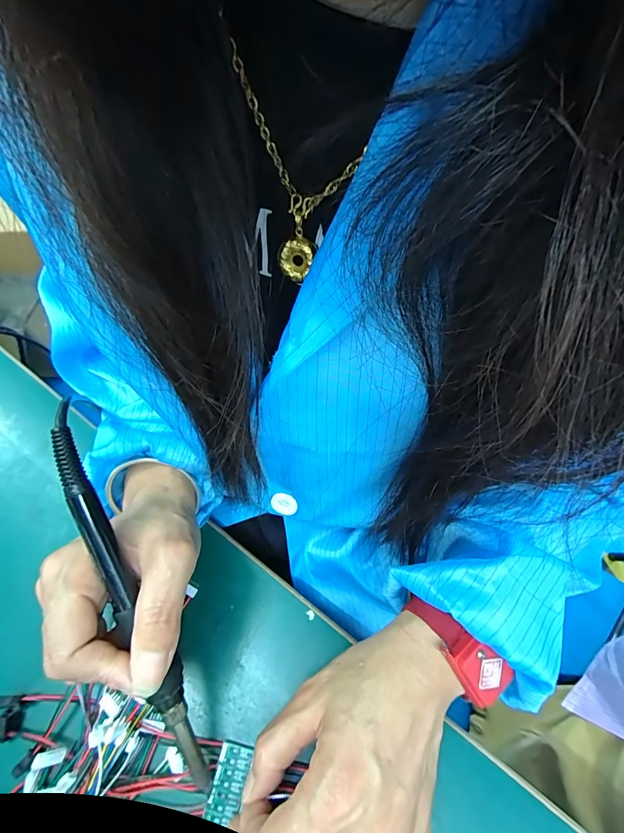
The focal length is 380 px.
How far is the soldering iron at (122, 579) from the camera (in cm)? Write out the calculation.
Opposite edges: (54, 420), (210, 788)
True size parallel to the image plane ≈ 20.9 cm
Apparent size = √((210 − 54)² + (788 − 420)²) = 400 px
Depth = focal length × true size / apparent size = 380 × 20.9 / 400 = 19.9 cm
